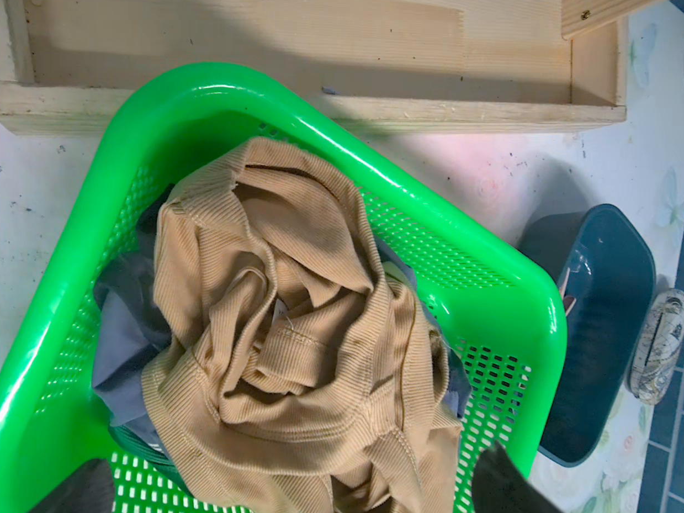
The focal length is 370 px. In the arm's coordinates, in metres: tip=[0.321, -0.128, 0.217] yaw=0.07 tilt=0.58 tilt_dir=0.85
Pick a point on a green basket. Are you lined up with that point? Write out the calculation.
Green basket: at (203, 106)
Spot straight below the gripper: (206, 345)
Error right in the picture: about 0.003 m
Error up in the picture: about 0.111 m
Picture right, in the arm's axes = (cos(yaw), sin(yaw)) = (cos(0.07), sin(0.07)) = (0.998, 0.070)
Picture up, in the arm's axes = (-sin(yaw), cos(yaw)) = (-0.070, 0.998)
Move = error right * picture right + error up * picture up = 0.003 * (0.998, 0.070) + 0.111 * (-0.070, 0.998) = (-0.005, 0.111) m
Goal = tip + move = (0.321, -0.128) + (-0.005, 0.111) = (0.316, -0.017) m
Distance to move = sqrt((-0.005)^2 + 0.111^2) = 0.111 m
Lined up (within 0.02 m)? 0.111 >= 0.02, so no
